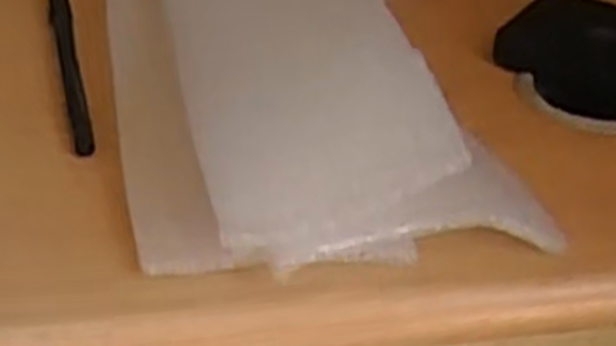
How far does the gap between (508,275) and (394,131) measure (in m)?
0.063

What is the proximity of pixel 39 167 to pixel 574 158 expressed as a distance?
19.2 cm

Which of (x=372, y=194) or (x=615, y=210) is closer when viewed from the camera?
(x=372, y=194)

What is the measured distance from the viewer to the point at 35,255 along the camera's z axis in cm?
33.3

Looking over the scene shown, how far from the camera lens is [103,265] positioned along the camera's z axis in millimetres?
324

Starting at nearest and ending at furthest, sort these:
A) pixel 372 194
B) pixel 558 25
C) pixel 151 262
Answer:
pixel 372 194, pixel 151 262, pixel 558 25

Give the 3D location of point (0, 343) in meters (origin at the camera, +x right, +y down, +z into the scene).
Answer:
(-0.087, 0.048, 0.303)

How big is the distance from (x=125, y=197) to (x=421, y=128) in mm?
107

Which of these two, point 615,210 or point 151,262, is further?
point 615,210

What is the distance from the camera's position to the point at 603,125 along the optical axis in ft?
1.352

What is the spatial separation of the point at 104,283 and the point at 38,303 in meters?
0.020

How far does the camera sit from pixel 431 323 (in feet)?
1.066

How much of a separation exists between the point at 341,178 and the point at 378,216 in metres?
0.016

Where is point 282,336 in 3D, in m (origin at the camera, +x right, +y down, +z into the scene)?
(-0.008, 0.050, 0.319)

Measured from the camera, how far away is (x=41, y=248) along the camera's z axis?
33.5cm

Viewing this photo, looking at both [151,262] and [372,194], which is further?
[151,262]

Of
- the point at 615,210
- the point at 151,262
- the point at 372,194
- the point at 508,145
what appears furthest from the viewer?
the point at 508,145

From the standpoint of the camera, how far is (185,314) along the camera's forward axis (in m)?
0.313

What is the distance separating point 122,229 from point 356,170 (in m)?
0.085

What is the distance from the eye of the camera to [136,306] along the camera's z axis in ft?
1.022

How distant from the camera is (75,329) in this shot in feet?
1.002

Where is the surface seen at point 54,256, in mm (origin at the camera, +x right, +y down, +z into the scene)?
(-78, 26, 331)

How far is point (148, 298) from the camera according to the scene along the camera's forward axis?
31.3cm
